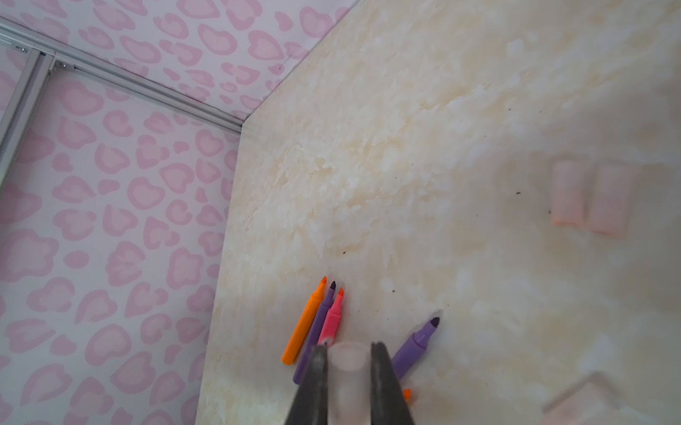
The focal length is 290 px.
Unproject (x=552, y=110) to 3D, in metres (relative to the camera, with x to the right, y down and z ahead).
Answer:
(0.147, -0.066, 0.191)

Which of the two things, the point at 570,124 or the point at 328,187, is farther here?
the point at 328,187

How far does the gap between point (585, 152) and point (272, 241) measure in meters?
0.420

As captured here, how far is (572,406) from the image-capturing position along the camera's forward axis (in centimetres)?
16.0

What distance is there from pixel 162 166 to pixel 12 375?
0.431 meters

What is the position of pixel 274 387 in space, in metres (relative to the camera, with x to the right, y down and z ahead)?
(-0.087, 0.219, 0.396)

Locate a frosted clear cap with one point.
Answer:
(349,383)

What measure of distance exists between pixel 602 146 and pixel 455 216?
101 mm

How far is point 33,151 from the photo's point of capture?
56.4 centimetres

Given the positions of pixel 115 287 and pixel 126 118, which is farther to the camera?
pixel 126 118

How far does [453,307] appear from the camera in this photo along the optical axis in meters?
0.223

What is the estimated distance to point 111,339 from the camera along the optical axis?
60.3cm

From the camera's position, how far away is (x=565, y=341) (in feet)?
0.546

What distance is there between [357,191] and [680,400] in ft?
0.876

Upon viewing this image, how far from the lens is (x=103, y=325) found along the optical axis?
598mm

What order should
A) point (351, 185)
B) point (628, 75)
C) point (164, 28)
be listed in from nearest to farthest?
point (628, 75) < point (351, 185) < point (164, 28)

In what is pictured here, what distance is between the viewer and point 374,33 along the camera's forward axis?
372 millimetres

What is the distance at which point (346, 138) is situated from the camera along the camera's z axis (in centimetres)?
37.4
